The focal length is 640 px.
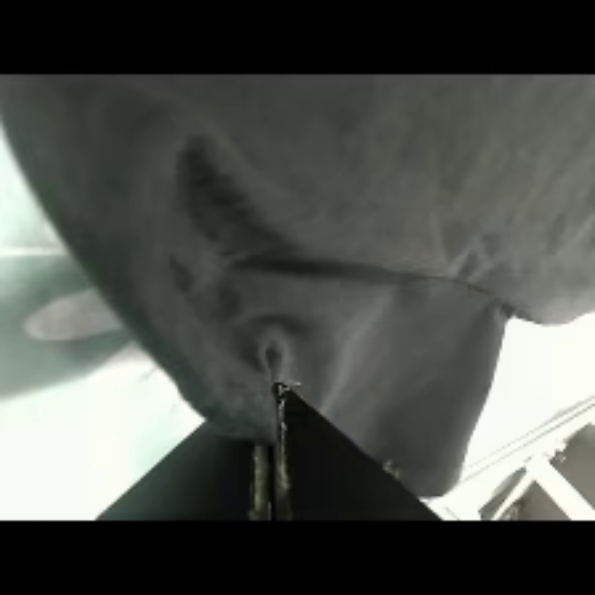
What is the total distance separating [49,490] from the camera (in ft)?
0.536

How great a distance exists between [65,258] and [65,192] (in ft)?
0.047

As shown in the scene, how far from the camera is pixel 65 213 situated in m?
0.118

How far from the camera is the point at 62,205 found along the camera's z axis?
11.7cm

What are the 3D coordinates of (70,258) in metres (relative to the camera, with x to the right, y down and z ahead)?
(-0.040, -0.010, 0.125)

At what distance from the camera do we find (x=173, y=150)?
12.6 centimetres

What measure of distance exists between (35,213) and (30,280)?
14mm

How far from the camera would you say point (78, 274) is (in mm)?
128

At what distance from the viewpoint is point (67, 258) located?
125 mm

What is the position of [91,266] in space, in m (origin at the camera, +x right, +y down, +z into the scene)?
(-0.038, -0.008, 0.129)

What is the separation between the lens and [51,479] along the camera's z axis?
0.162 meters

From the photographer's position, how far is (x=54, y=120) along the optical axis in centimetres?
10.7

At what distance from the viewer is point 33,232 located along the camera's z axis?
116mm

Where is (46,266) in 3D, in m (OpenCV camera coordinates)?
(-0.044, -0.008, 0.122)
